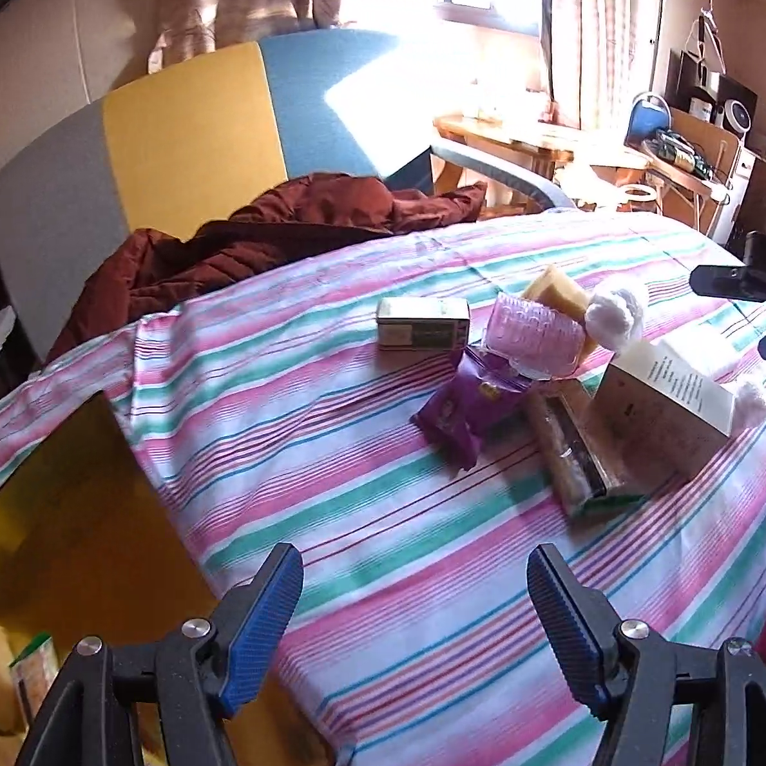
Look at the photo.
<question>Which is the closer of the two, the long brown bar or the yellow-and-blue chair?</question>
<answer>In the comparison between the long brown bar and the yellow-and-blue chair, the closer to the camera is the long brown bar.</answer>
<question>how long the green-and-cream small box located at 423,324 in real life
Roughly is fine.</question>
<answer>The longest side of the green-and-cream small box located at 423,324 is approximately 0.07 m.</answer>
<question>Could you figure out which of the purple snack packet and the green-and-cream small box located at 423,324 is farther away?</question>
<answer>From the camera's viewpoint, the farther of the purple snack packet and the green-and-cream small box located at 423,324 is the green-and-cream small box.</answer>
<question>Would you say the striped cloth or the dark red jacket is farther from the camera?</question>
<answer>Comparing how far the striped cloth and the dark red jacket are from the camera, the farther is the dark red jacket.</answer>
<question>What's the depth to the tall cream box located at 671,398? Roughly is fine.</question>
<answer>The camera depth at the tall cream box located at 671,398 is 0.21 m.</answer>
